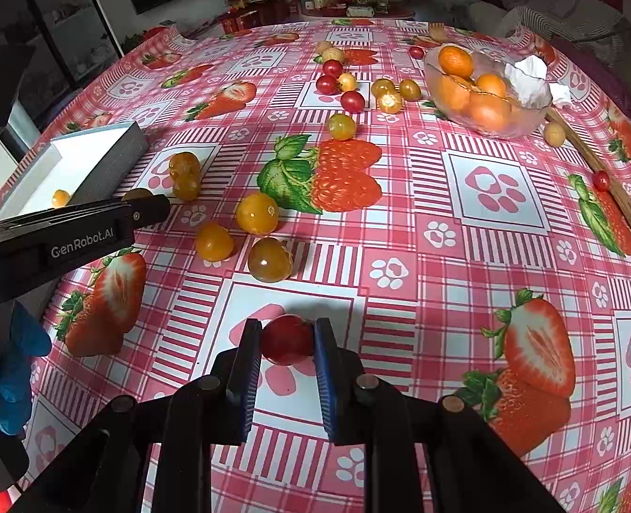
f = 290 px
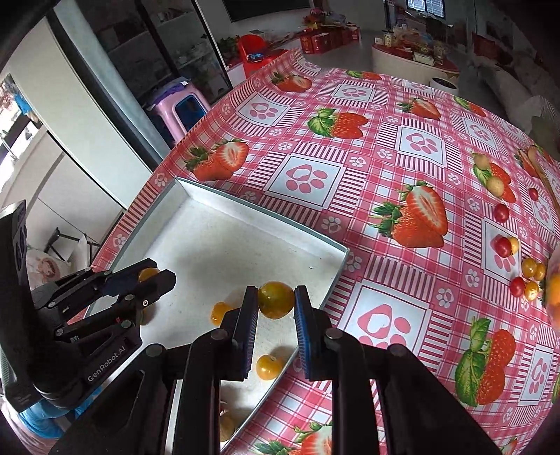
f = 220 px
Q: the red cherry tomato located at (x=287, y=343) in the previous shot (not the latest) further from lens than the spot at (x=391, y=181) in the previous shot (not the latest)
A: nope
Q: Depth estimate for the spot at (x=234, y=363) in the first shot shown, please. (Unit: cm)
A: 8.6
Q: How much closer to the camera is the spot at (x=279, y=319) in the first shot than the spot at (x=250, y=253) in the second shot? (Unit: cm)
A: 7.7
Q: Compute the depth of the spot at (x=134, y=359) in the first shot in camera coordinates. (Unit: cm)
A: 13.0
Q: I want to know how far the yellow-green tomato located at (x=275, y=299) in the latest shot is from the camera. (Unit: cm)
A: 11.4
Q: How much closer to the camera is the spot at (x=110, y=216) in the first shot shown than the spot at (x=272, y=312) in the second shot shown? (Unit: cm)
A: 2.6
